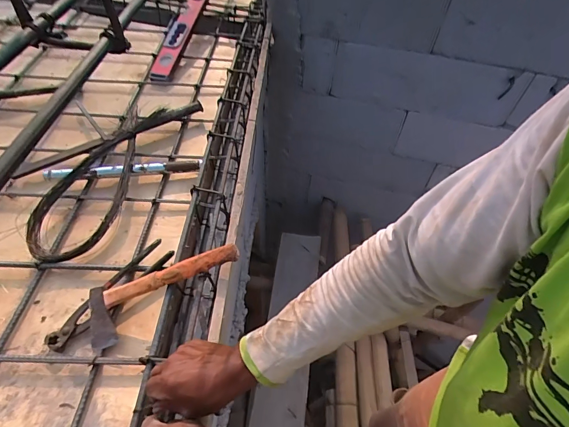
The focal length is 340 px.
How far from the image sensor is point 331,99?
132.9 centimetres

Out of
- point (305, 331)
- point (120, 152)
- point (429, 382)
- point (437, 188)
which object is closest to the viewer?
point (437, 188)

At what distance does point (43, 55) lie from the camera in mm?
1092

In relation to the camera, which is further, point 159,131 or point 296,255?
point 296,255

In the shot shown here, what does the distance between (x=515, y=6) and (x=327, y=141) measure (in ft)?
2.506

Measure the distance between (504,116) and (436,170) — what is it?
0.310 metres

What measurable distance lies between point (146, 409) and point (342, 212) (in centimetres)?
146.2

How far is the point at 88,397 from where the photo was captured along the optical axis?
499 millimetres

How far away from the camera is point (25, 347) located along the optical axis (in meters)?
0.545

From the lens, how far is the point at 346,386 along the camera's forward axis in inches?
46.92

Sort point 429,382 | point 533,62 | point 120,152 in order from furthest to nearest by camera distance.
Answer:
point 533,62 → point 120,152 → point 429,382

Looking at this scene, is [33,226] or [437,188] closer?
[437,188]

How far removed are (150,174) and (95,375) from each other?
16.26 inches

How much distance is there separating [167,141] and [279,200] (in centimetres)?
99.8

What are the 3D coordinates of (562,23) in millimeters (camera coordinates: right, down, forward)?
(831, -565, 1012)

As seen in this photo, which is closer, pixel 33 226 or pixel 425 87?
pixel 33 226

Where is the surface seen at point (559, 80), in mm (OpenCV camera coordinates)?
(897, -433, 1107)

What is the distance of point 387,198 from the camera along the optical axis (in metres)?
1.682

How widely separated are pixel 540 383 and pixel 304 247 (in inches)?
49.37

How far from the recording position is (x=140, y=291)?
1.759 feet

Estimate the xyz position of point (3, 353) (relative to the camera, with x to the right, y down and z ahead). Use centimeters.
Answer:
(-42.8, 21.3, 53.0)

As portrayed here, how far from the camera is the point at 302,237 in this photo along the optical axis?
4.819ft

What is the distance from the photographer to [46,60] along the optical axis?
110.1 cm
